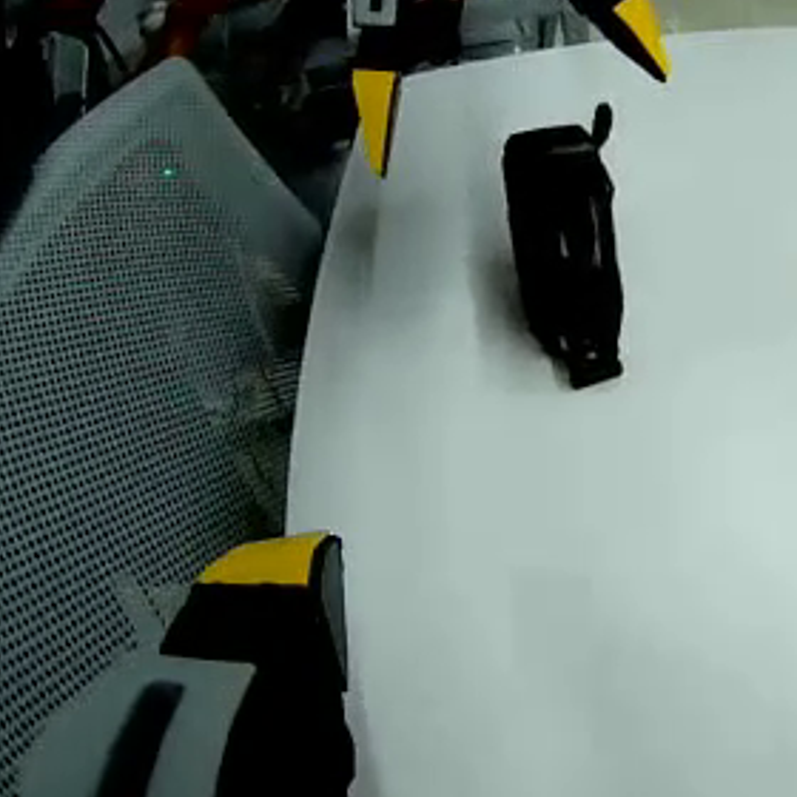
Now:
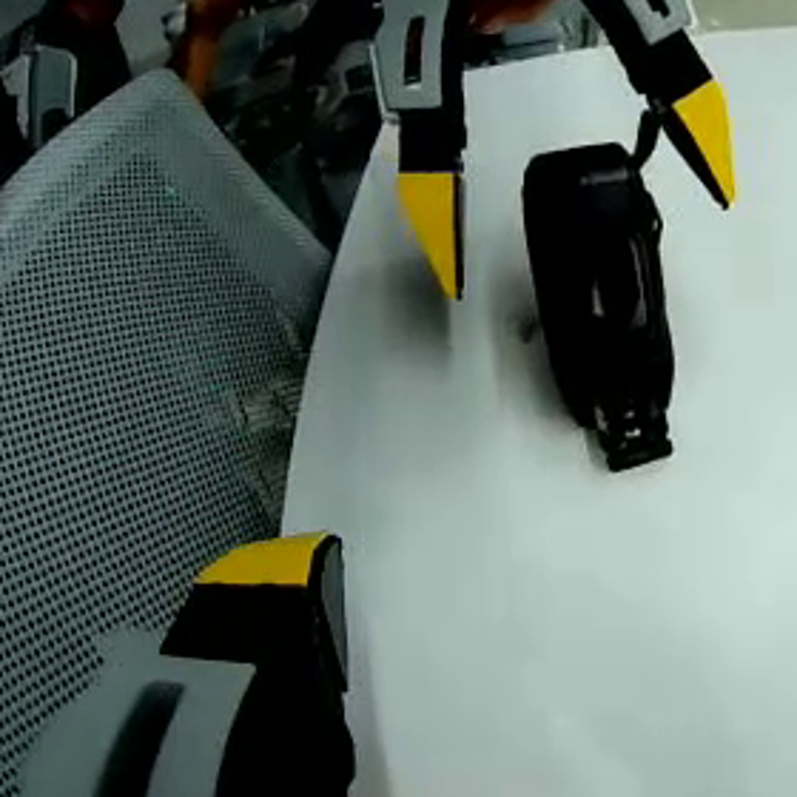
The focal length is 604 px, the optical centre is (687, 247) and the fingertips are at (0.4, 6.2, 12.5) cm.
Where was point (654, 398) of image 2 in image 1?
[608, 330]
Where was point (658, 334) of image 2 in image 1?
[611, 275]
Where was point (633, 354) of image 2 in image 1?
[591, 291]
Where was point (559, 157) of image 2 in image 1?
[531, 136]
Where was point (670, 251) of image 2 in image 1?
[623, 219]
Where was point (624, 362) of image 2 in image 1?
[583, 301]
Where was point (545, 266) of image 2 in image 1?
[520, 220]
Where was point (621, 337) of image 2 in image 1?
[581, 274]
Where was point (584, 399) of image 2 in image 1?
[549, 329]
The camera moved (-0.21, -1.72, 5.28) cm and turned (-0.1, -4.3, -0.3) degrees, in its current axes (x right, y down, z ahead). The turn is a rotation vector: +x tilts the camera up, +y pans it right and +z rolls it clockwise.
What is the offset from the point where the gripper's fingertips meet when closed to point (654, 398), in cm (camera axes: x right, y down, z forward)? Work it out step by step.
Match in image 1: (608, 330)
Lens distortion: small
With the camera's turn undone = (608, 330) rotated by (0.1, 4.3, 0.3) degrees = (653, 328)
Shift in y = 328 − 398 = -70 px
Pixels from centre = 328 − 247 = 81 px
Depth = (focal length × move down − pixels from centre × move ahead) / shift = (604 × (-1.72) − 81 × 5.28) / (-70) = (-1038.88 − 427.68) / (-70) = -1466.56 / (-70) = 21.0 cm
Right of the camera ≈ -1.2 cm
Down from the camera ≈ 5.4 cm
Offset = (right, down, depth) − fingertips = (-1.2, 5.4, 21.0) − (0.4, 6.2, 12.5) = (-1.6, -0.8, 8.5) cm
Is that point where the fingertips would close? no
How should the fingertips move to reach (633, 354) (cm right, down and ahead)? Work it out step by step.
Match in image 1: (591, 291)
Lens distortion: small
With the camera's turn undone = (591, 291) rotated by (0.1, 4.3, 0.3) degrees = (637, 289)
Shift in y = 289 − 354 = -65 px
Pixels from centre = 289 − 247 = 42 px
Depth = (focal length × move down − pixels from centre × move ahead) / shift = (604 × (-1.72) − 42 × 5.28) / (-65) = (-1038.88 − 221.76) / (-65) = -1260.64 / (-65) = 19.4 cm
Right of the camera = (x − centre x) × depth / focal length = (633 − 687) × 19.4 / 604 = -1.7 cm
Down from the camera = (y − centre y) × depth / focal length = (354 − 247) × 19.4 / 604 = 3.4 cm
Offset = (right, down, depth) − fingertips = (-1.7, 3.4, 19.4) − (0.4, 6.2, 12.5) = (-2.1, -2.8, 6.9) cm
Is that point where the fingertips would close? no
